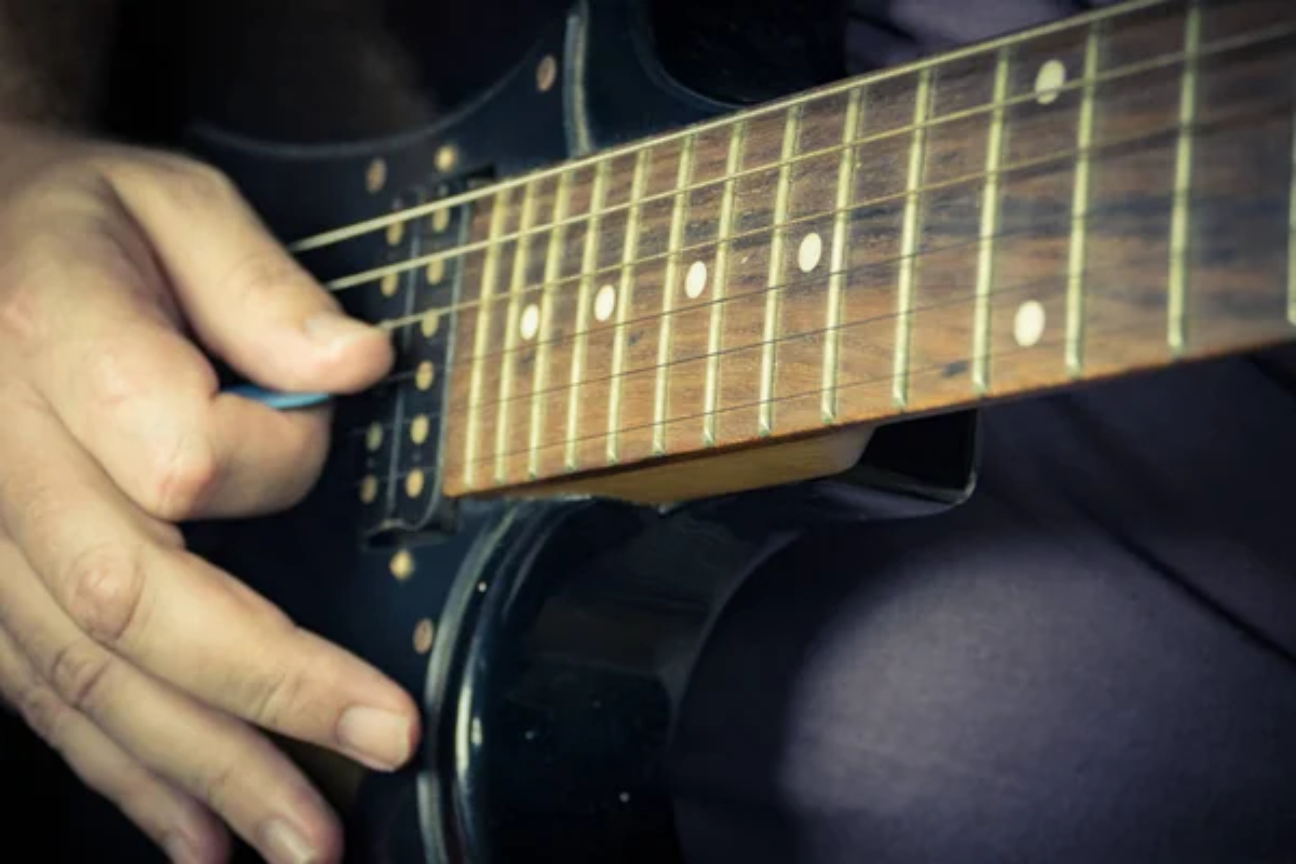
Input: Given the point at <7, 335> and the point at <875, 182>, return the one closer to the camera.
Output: point at <875, 182>
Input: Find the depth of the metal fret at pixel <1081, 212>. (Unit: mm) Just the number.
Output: 300
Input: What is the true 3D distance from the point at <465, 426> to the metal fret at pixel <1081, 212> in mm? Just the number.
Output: 140
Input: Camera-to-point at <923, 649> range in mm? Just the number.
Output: 407
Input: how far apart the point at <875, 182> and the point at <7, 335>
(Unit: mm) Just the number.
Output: 198
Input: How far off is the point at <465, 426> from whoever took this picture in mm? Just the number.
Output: 395
